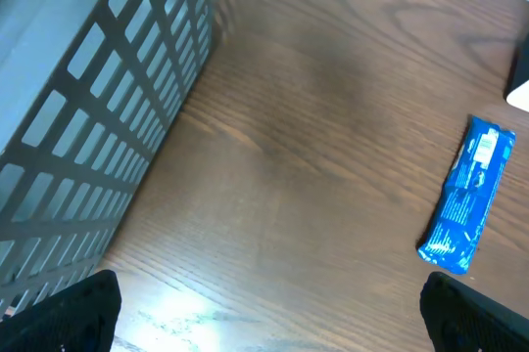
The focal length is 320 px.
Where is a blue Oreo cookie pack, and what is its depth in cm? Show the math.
Location: (469, 187)
Edge pixels: (440, 266), (496, 126)
Size in pixels = √((496 - 440)² + (266 - 126)²) = 151 px
Physical size ≈ 18.5 cm
Depth = focal length · physical size / size in pixels = 320 · 18.5 / 151 = 39.2 cm
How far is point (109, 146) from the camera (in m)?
0.21
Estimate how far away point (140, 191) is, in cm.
36.5
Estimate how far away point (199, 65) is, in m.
0.34
